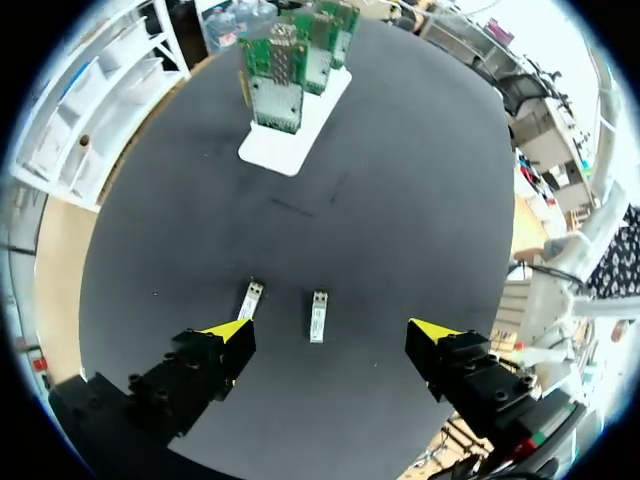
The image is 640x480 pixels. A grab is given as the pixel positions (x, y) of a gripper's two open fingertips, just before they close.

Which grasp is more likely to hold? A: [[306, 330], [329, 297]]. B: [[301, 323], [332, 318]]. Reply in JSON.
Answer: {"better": "B", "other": "too_narrow"}

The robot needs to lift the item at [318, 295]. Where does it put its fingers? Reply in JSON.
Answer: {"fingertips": [[300, 315], [333, 317]]}

